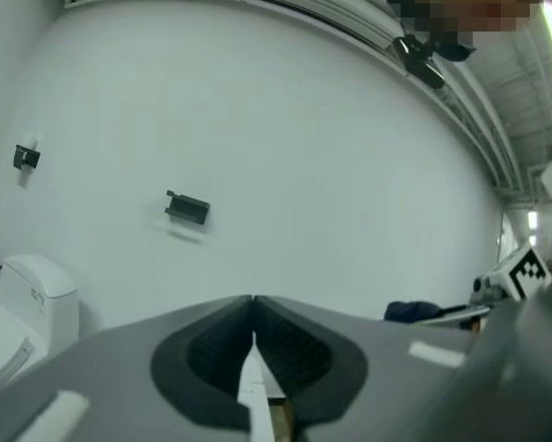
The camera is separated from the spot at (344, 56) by 92.6 centimetres.
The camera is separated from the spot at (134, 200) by 64.8 centimetres.
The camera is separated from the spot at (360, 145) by 93.6 centimetres.
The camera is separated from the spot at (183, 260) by 71.6 centimetres.
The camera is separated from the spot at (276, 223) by 81.8 centimetres.
